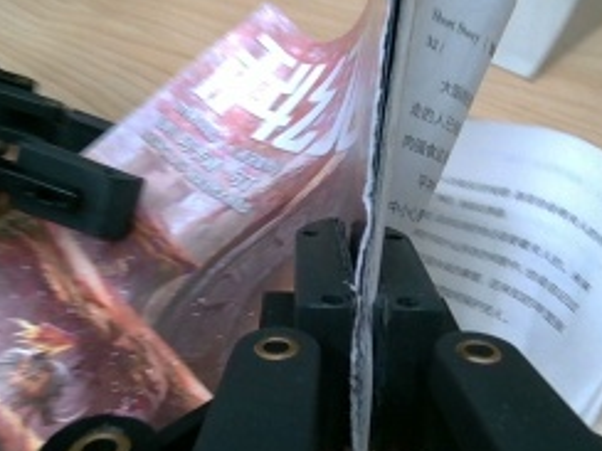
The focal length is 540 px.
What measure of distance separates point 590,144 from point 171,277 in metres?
0.153

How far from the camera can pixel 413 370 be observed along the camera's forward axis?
79 mm

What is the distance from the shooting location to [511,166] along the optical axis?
0.624 feet

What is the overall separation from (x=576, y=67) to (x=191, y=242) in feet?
0.538

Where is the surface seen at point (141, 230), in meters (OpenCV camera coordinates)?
(-0.057, 0.002, 0.193)

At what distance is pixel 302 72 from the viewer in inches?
8.45

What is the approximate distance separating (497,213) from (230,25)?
0.181m

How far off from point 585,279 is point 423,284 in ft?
0.321

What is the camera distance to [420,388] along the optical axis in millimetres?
79

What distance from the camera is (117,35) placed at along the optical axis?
31.1 centimetres

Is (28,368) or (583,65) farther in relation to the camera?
(583,65)

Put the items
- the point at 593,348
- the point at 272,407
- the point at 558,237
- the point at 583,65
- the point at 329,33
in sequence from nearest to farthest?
the point at 272,407 < the point at 593,348 < the point at 558,237 < the point at 583,65 < the point at 329,33

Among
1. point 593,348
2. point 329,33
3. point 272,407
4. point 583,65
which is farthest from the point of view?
point 329,33

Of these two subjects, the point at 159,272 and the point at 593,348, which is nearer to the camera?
the point at 593,348

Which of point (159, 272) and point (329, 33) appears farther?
point (329, 33)

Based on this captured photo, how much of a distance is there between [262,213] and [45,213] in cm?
7.4

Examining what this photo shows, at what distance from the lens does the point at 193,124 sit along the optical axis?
0.686 ft

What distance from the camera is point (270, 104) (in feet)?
0.690

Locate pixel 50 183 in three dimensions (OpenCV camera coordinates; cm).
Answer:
(-8.3, -1.4, 17.8)

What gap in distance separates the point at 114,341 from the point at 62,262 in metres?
0.038

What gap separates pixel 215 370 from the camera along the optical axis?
0.168 meters

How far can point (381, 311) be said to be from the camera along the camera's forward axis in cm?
8.1

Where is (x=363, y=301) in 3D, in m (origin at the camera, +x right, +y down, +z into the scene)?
(0.010, 0.012, 0.082)
